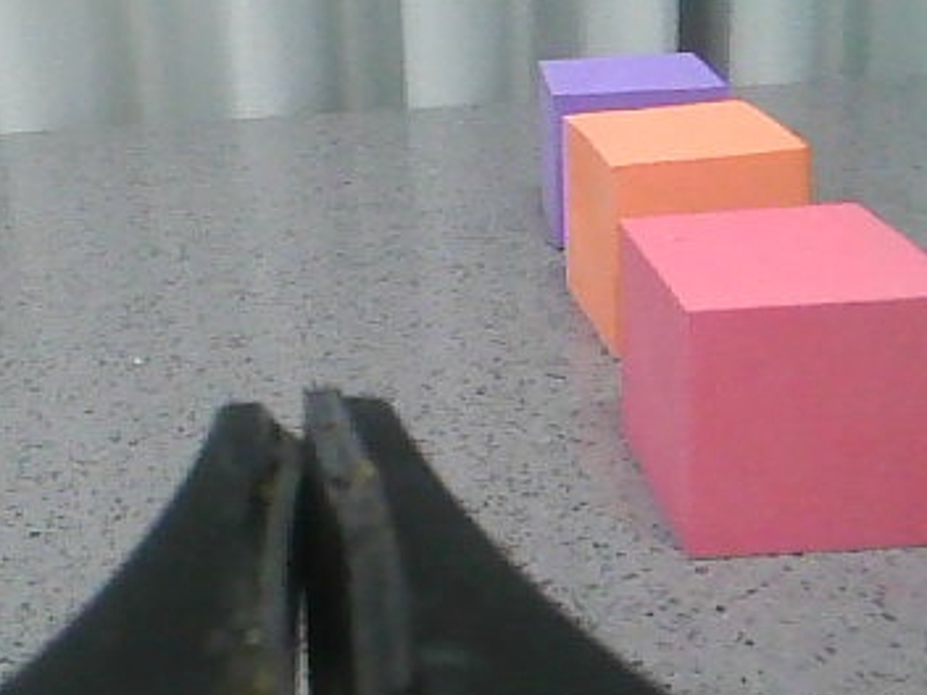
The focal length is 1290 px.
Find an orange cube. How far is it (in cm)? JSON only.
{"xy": [712, 156], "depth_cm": 37.4}
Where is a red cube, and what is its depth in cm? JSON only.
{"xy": [801, 340], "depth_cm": 27.6}
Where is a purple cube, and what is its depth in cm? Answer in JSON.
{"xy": [578, 85], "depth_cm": 47.9}
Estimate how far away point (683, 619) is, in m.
0.272
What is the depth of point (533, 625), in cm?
7.9
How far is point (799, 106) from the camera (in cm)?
64.9
